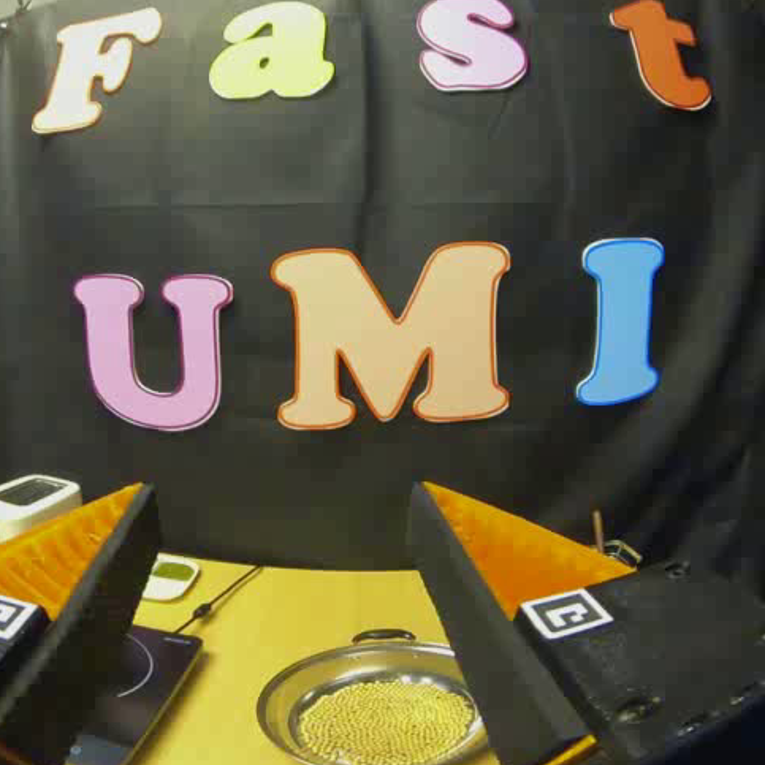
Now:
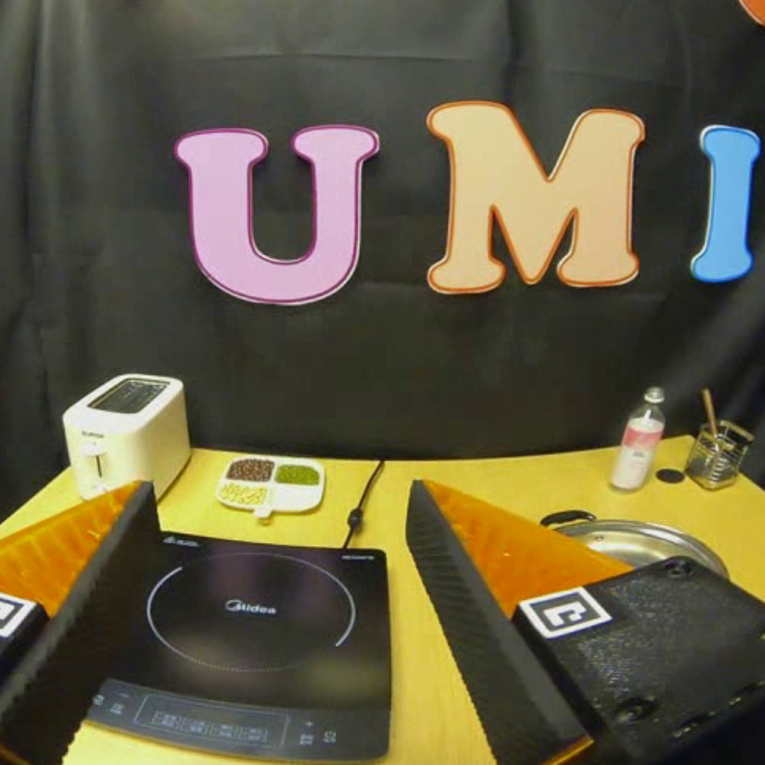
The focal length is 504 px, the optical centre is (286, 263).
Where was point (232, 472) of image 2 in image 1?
hidden
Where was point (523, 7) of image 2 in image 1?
[383, 137]
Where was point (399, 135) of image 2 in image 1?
[255, 282]
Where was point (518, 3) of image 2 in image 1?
[378, 134]
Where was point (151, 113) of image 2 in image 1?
[56, 254]
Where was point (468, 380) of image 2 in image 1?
[330, 506]
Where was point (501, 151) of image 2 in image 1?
[346, 297]
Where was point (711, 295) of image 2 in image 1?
[608, 415]
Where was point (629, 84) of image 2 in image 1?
[497, 208]
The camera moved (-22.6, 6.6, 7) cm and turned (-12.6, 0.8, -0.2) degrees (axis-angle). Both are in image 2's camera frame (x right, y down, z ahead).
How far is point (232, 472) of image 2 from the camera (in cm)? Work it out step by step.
Same point in image 1: hidden, so can't triangulate
Depth ~ 71.2 cm
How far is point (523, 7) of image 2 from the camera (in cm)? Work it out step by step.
Same point in image 1: (383, 137)
Lens distortion: too large to triangulate
Depth ~ 63.8 cm
